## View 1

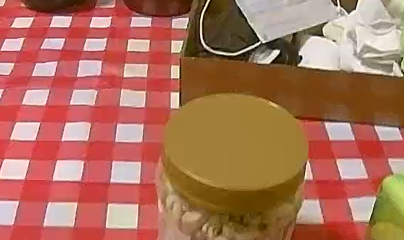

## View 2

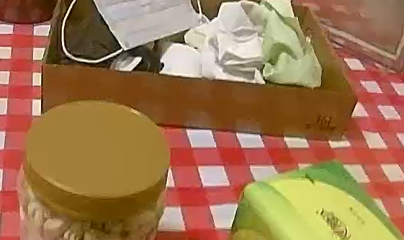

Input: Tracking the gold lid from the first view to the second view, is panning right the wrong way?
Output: yes
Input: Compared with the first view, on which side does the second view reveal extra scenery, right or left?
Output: right
